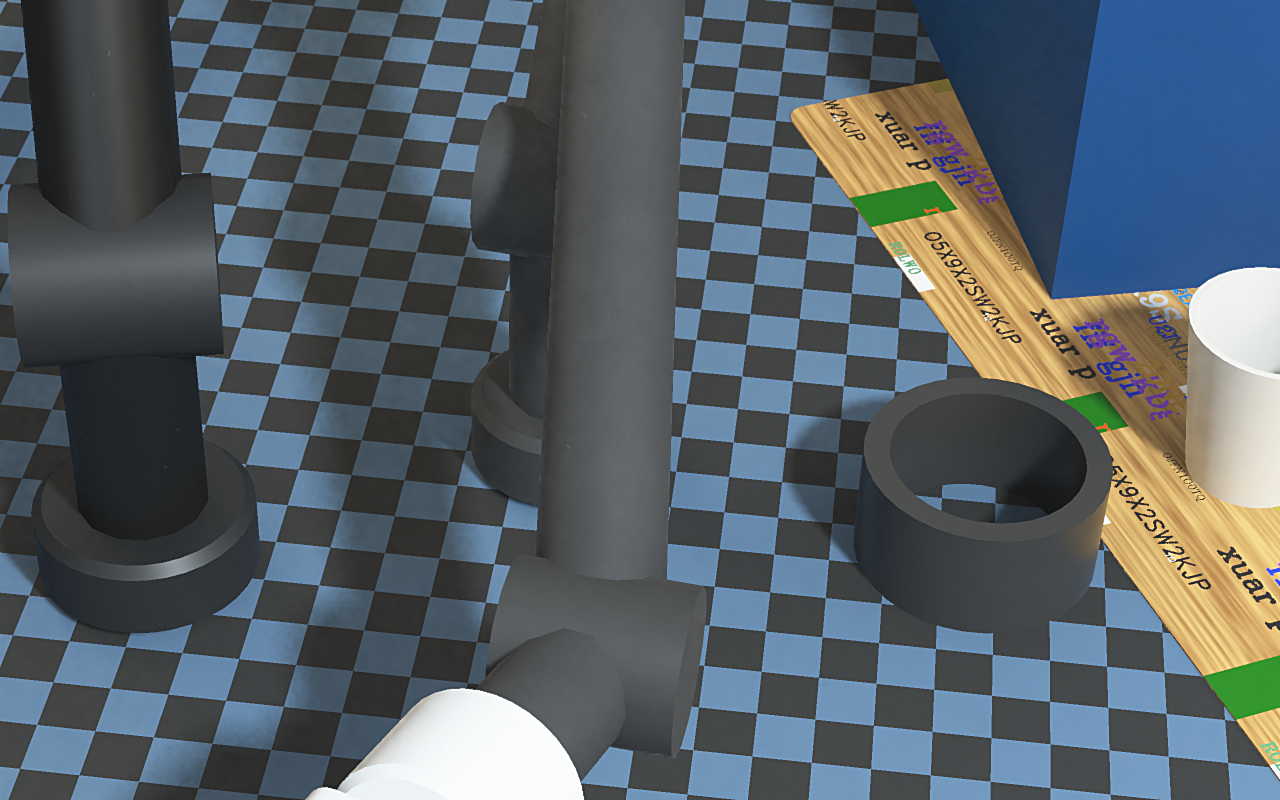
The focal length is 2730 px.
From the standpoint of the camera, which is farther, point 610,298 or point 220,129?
point 220,129

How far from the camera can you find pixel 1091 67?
44.36 inches

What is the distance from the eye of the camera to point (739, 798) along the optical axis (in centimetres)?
97.6

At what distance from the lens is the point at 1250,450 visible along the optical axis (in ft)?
3.540

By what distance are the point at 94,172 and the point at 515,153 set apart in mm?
159

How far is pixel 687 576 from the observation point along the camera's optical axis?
1063mm

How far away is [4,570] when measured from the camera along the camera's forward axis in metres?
1.052

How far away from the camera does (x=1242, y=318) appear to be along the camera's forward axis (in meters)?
1.109

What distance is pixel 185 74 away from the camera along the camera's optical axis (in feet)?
4.330

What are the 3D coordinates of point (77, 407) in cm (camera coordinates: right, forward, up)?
(-20.3, 98.3, -0.3)

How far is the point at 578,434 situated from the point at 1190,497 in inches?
12.72

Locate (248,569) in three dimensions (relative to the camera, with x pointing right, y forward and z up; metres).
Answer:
(-0.149, 1.042, -0.065)

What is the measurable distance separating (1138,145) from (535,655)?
0.438 metres

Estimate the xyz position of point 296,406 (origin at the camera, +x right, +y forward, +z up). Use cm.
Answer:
(-14.3, 113.3, -0.3)

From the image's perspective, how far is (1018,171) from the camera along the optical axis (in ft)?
4.055

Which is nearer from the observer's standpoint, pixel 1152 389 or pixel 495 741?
pixel 495 741

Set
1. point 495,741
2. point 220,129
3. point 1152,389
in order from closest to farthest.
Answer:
point 495,741
point 1152,389
point 220,129

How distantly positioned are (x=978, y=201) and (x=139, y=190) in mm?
461

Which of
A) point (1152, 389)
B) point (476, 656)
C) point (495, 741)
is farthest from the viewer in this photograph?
point (1152, 389)

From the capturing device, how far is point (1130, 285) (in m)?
1.207

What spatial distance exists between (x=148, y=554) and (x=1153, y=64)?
45.7cm

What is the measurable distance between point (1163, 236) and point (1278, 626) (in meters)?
0.213
